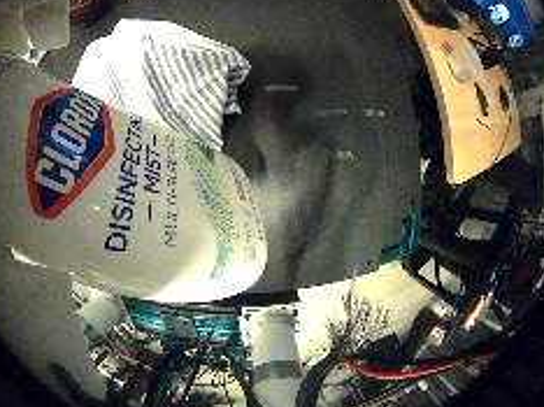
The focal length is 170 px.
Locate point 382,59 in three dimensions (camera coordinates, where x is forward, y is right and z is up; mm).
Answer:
(213, 214, 238)

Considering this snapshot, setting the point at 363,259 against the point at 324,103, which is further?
the point at 363,259

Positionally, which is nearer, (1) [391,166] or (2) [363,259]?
(1) [391,166]

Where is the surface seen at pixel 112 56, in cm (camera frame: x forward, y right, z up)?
(13.3, -24.9, 20.1)

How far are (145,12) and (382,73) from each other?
1.605 ft

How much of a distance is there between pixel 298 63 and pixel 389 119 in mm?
180

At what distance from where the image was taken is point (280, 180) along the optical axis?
24.7 cm

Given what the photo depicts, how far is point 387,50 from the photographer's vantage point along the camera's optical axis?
0.209m

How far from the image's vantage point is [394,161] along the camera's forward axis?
0.258 m

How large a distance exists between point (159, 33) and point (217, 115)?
190 mm

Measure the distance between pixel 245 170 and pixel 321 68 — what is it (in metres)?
0.200

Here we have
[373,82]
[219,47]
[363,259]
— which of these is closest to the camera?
[219,47]

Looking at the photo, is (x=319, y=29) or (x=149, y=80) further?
(x=319, y=29)

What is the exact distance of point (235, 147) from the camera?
0.757ft

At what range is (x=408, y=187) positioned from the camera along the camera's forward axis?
271 millimetres

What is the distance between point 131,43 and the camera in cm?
11.6

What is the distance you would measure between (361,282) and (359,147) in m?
1.383

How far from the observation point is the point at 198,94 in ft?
0.543

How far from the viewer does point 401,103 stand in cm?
23.6

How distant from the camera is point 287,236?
0.267m

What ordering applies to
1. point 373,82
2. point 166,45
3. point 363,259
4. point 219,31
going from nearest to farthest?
point 166,45 → point 219,31 → point 373,82 → point 363,259

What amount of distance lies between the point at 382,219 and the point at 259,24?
0.389 m

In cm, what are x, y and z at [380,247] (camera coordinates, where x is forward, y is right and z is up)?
(29.1, 18.7, -8.8)
